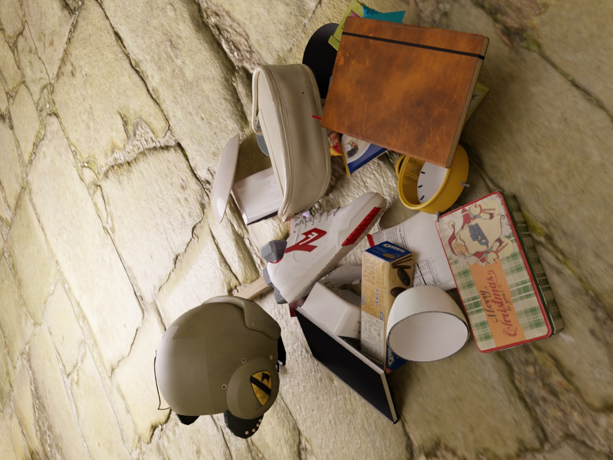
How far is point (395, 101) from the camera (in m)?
0.784
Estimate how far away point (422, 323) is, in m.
0.809
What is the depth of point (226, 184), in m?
1.177
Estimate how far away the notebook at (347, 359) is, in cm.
97.6
